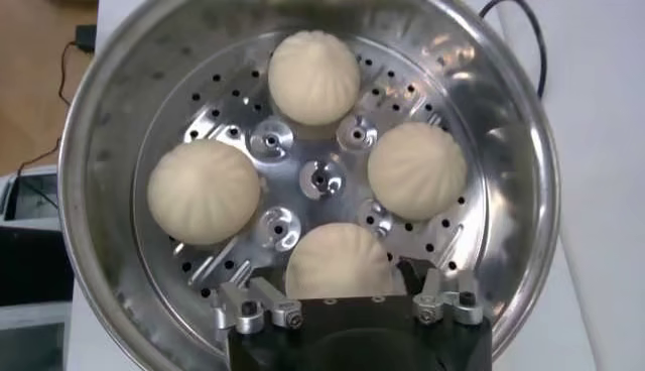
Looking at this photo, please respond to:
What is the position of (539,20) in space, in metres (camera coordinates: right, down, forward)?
(0.292, -0.232, 0.446)

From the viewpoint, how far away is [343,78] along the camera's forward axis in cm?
24.6

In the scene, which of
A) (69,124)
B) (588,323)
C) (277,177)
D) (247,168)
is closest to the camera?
(69,124)

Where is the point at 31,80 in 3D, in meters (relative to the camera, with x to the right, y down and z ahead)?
(-1.051, -0.399, 1.177)

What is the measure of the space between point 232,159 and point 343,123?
0.099m

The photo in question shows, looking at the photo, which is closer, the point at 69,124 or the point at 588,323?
the point at 69,124

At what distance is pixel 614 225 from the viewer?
1.346 feet

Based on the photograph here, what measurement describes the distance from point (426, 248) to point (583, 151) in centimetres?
31.2

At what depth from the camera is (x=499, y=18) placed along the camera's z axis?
1.707 ft

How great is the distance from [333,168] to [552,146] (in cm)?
15.1

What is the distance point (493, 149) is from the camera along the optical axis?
0.245 m

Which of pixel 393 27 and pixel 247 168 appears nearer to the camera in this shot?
pixel 247 168

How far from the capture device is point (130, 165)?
0.236m

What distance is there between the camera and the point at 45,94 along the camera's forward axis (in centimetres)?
116.9

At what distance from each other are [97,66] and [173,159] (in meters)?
0.068

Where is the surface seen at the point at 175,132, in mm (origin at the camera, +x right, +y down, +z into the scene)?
(-117, -46, 258)

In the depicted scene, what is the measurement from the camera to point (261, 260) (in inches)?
9.96

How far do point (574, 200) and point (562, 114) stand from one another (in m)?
0.113

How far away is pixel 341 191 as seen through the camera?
26.2 centimetres

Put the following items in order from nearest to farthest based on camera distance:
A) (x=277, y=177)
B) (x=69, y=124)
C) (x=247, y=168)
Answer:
(x=69, y=124) → (x=247, y=168) → (x=277, y=177)

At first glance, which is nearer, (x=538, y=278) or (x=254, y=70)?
(x=538, y=278)

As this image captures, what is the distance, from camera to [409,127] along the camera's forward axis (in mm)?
243

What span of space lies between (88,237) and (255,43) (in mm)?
191
